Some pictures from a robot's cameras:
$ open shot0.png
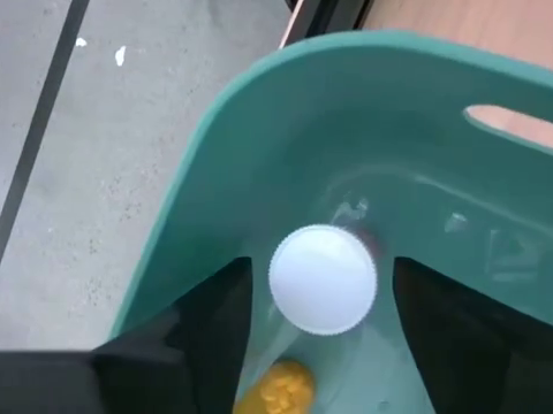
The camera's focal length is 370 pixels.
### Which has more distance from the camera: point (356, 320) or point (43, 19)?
point (43, 19)

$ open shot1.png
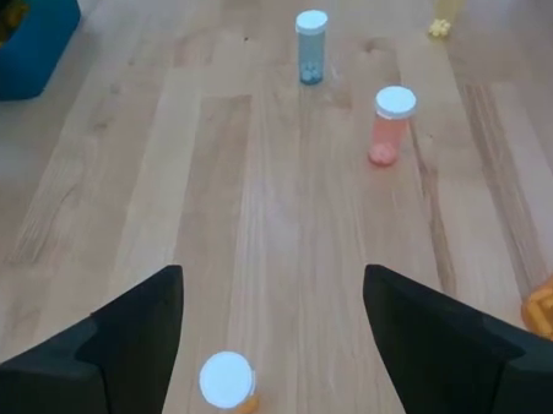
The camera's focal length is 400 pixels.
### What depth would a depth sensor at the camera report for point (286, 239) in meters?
0.297 meters

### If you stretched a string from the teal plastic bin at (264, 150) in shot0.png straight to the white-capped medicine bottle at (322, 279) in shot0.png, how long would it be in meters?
0.035 meters

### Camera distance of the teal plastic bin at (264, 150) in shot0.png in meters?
0.095 meters

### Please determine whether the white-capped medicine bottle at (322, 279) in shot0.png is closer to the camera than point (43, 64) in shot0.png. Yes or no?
yes

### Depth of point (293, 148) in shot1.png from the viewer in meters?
0.346 meters

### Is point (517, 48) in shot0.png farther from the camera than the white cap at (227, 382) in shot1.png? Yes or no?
no

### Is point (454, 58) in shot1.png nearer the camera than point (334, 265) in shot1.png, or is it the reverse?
point (334, 265) in shot1.png

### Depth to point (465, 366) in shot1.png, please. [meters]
0.069 meters

